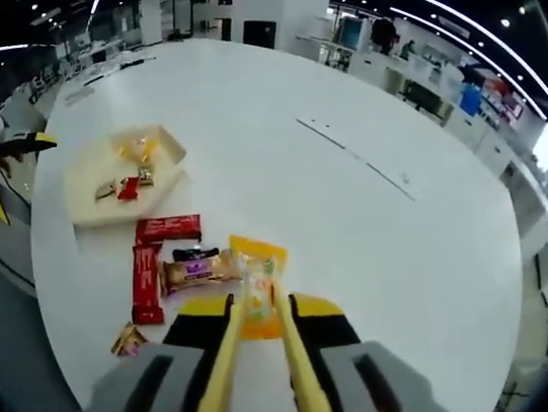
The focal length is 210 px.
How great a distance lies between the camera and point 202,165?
1.024 feet

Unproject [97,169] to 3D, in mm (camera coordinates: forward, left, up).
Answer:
(270, 303, 60)

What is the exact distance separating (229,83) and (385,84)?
2.100 m

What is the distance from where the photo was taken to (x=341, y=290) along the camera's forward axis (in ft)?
0.711

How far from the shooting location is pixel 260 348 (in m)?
0.170

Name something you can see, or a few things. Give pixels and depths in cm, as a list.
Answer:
- white table (348, 216): 28.4 cm
- orange snack packet (259, 292): 12.2 cm
- cream hexagonal tray (85, 201): 23.1 cm

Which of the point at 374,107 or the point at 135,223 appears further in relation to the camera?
the point at 374,107

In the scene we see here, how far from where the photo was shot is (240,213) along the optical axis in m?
0.266

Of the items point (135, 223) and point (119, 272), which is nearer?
point (119, 272)

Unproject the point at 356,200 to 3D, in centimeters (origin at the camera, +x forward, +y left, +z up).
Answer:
(30.5, -12.4, 0.8)

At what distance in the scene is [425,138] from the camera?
19.86 inches

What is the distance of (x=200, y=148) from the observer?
33.9 cm

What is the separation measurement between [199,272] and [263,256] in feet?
0.275

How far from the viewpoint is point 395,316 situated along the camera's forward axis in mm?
198

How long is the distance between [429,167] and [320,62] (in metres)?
3.190

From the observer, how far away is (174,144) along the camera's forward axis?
0.965 ft

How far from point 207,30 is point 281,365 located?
6.634m

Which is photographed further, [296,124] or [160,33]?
[160,33]
